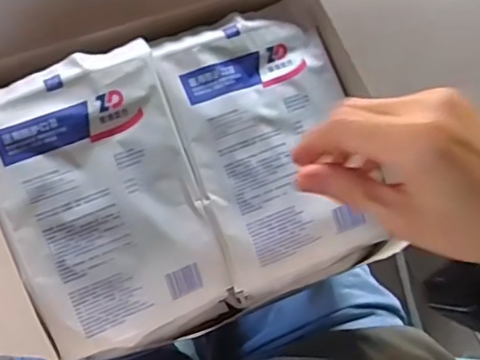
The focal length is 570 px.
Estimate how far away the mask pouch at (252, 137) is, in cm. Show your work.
Opposite edges: (228, 18), (321, 279)
True size ≈ 19.7 cm
Size in the image = sqrt((321 - 228)^2 + (279 - 18)^2) = 277 px
Distance = focal length * true size / size in the image = 570 * 19.7 / 277 = 40.5 cm
